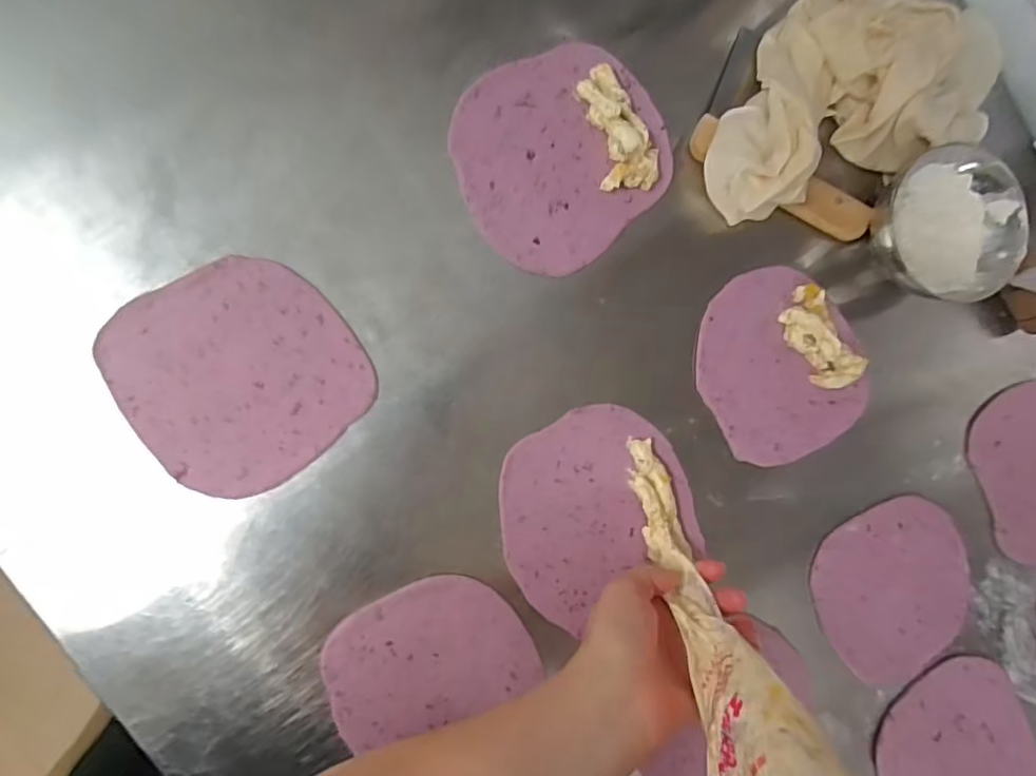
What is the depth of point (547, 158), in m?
0.41
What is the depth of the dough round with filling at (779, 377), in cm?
45.2
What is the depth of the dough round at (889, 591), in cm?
47.5
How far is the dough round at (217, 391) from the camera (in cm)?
39.2
